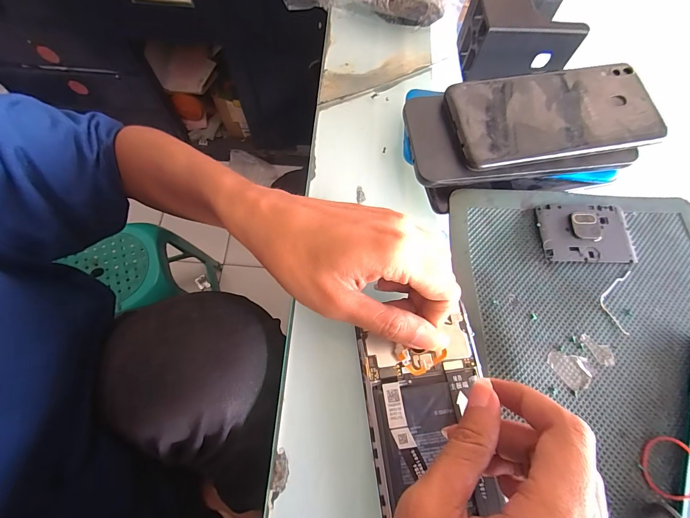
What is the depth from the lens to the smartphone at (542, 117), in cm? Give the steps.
Opposite edges: (454, 129), (651, 100)
True size parallel to the image plane ≈ 14.6 cm
Size in the image = √((651 − 454)² + (129 − 100)²) = 199 px
Focal length ≈ 330 px
Distance from the camera = focal length × true size ÷ size in the image = 330 × 14.6 ÷ 199 = 24.2 cm
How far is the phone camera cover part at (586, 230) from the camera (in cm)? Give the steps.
Opposite edges: (538, 233), (629, 235)
True size parallel to the image plane ≈ 6.7 cm
Size in the image = √((629 − 538)² + (235 − 233)²) = 91 px
Distance from the camera = focal length × true size ÷ size in the image = 330 × 6.7 ÷ 91 = 24.3 cm
